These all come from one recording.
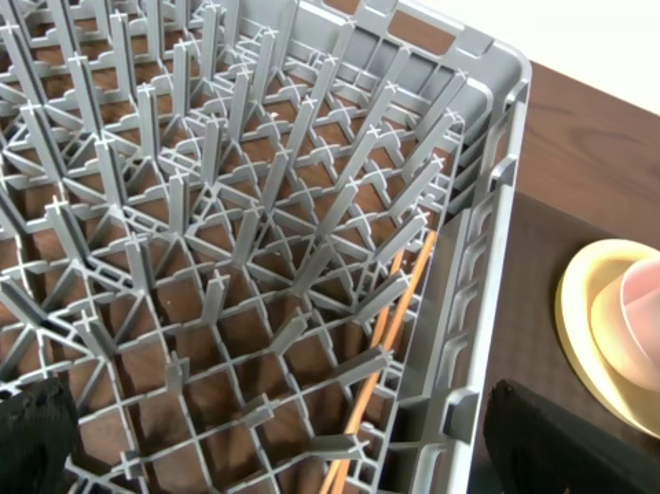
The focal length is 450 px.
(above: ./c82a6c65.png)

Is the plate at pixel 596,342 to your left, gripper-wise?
nope

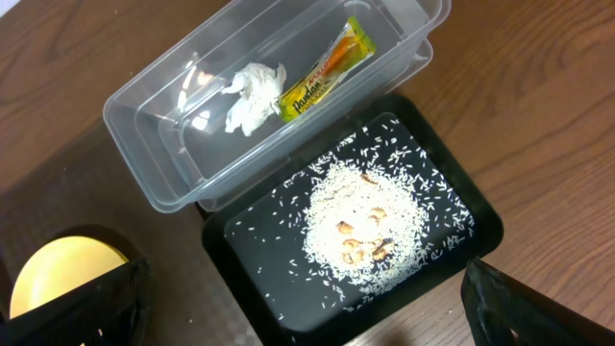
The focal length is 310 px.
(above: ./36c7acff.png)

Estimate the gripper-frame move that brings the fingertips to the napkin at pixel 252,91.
left by 62 millimetres, then up by 7 millimetres, then forward by 289 millimetres

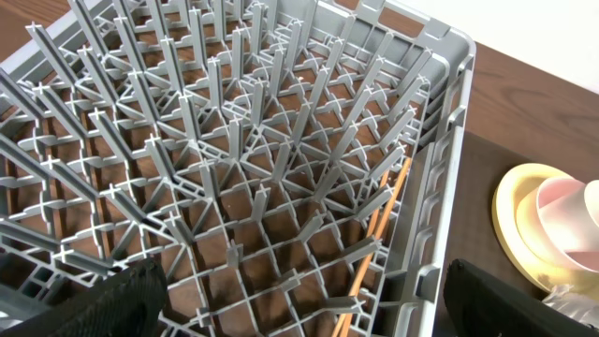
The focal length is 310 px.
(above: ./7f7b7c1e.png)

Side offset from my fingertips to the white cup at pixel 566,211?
right by 298 millimetres

